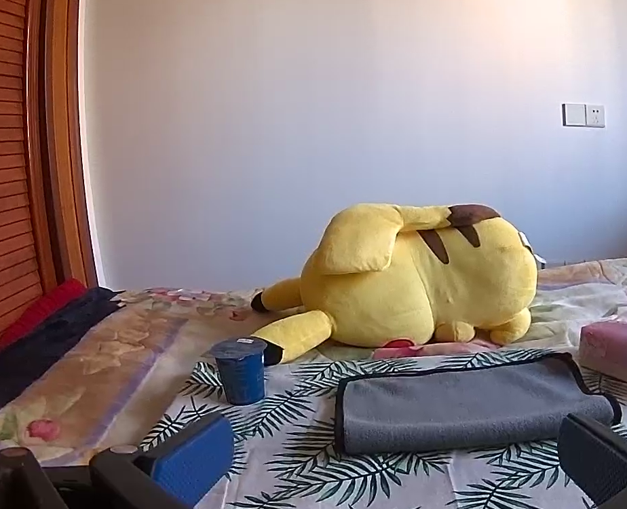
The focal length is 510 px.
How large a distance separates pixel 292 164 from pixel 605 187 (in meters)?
1.182

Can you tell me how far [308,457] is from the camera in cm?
46.7

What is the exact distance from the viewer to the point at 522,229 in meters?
1.756

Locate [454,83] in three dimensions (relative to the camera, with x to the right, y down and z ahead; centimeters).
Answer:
(48.3, -62.3, 169.0)

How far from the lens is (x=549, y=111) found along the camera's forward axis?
5.430ft

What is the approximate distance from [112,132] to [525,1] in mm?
1653

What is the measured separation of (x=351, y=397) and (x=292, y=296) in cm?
38.5

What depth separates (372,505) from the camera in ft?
1.269

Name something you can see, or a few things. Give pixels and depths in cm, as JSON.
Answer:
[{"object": "blue cup", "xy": [240, 370], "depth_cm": 58.2}, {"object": "grey towel", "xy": [466, 404], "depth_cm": 52.1}, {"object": "yellow plush toy", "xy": [415, 282], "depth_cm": 77.6}]

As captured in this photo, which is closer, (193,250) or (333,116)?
(333,116)

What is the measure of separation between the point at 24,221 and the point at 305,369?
2.032 ft

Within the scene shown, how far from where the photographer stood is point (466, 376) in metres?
0.592

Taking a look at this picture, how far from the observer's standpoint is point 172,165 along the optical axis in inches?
74.21

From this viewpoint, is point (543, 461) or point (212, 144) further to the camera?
point (212, 144)

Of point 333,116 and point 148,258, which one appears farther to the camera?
point 148,258

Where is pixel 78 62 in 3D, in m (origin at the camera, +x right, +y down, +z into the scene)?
(-0.984, -0.789, 1.804)

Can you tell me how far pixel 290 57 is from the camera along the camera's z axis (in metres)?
1.747

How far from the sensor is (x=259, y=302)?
988 millimetres
